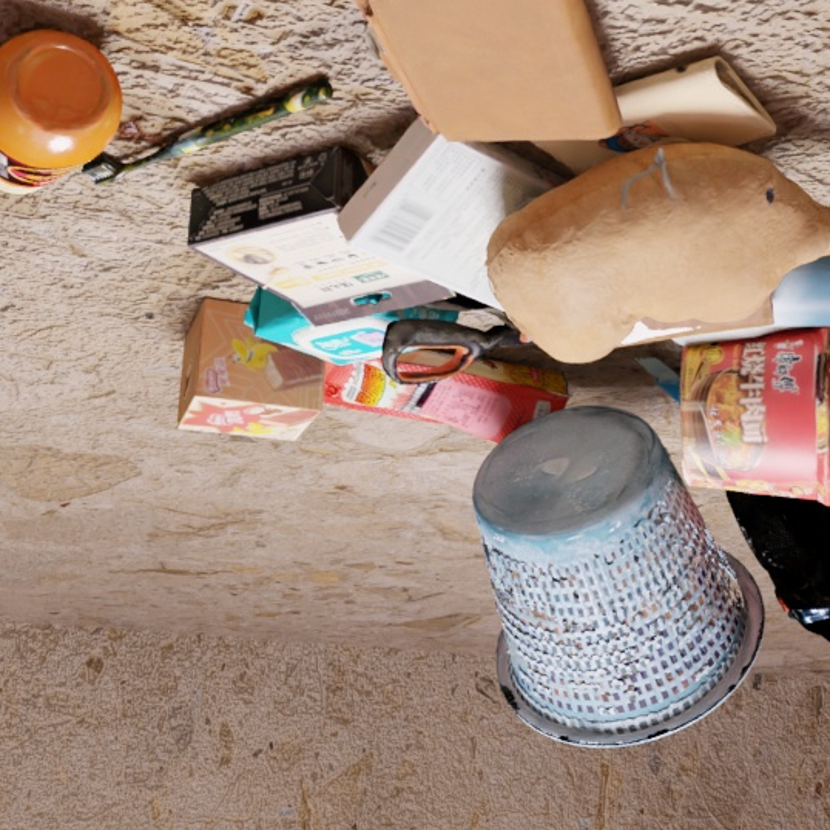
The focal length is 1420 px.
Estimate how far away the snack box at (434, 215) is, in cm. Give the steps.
Endpoints: (338, 219), (491, 285)
Real size ≈ 9.6 cm
Size in the image = √((491 − 338)² + (285 − 219)²) = 167 px
Depth = focal length × real size ÷ size in the image = 1420 × 9.6 ÷ 167 = 81.6 cm
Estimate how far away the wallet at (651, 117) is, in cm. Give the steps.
Endpoints: (536, 148), (754, 94)
Real size ≈ 11.9 cm
Size in the image = √((754 − 536)² + (148 − 94)²) = 225 px
Depth = focal length × real size ÷ size in the image = 1420 × 11.9 ÷ 225 = 75.1 cm
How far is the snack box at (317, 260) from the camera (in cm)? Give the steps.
Endpoints: (192, 192), (450, 295)
Real size ≈ 16.9 cm
Size in the image = √((450 − 192)² + (295 − 192)²) = 278 px
Depth = focal length × real size ÷ size in the image = 1420 × 16.9 ÷ 278 = 86.3 cm
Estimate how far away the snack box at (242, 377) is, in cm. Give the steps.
Endpoints: (181, 369), (325, 369)
Real size ≈ 10.8 cm
Size in the image = 325 − 181 = 144 px
Depth = focal length × real size ÷ size in the image = 1420 × 10.8 ÷ 144 = 106.5 cm
